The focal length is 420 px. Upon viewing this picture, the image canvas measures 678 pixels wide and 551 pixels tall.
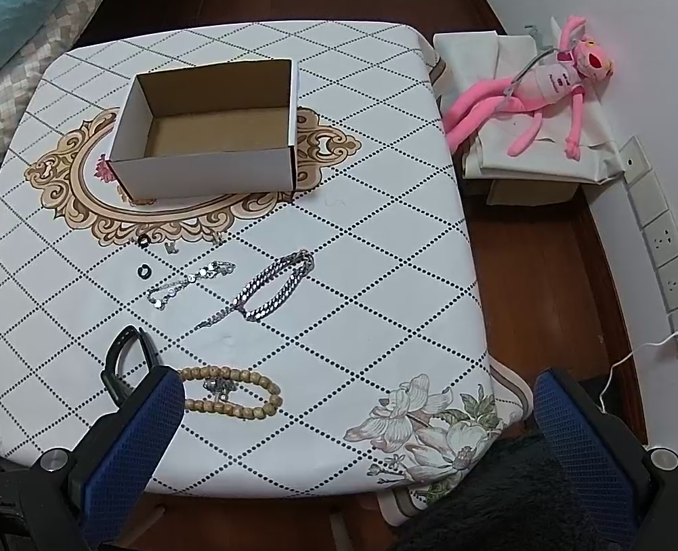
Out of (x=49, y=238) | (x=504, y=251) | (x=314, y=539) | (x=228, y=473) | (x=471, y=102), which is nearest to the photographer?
(x=228, y=473)

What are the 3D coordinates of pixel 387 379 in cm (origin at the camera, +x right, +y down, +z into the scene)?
(3.9, 8.6, 33.6)

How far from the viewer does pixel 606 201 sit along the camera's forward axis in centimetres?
75.0

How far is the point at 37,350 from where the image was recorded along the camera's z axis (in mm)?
323

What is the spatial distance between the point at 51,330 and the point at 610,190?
0.962 m

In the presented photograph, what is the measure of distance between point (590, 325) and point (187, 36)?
94.1 centimetres

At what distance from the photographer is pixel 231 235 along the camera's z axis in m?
0.376

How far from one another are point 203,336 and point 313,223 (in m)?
0.142

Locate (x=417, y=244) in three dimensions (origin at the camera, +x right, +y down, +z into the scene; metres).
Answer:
(0.072, -0.028, 0.381)

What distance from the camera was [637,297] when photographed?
680mm

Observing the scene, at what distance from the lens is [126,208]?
0.381 metres

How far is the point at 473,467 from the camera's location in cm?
32.1

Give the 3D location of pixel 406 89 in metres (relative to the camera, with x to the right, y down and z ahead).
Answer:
(0.078, -0.217, 0.452)

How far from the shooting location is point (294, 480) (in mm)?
303

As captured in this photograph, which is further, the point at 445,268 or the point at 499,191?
the point at 499,191

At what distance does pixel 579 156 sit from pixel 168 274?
767mm

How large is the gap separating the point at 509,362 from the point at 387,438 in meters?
0.543

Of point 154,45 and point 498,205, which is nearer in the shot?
point 154,45

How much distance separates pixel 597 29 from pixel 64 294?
1.018 metres

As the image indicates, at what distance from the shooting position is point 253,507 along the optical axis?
2.167 ft

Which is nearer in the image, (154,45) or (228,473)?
(228,473)

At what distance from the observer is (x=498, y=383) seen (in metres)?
0.388

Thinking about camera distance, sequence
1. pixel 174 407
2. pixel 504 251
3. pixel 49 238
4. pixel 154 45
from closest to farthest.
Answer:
pixel 174 407 → pixel 49 238 → pixel 154 45 → pixel 504 251
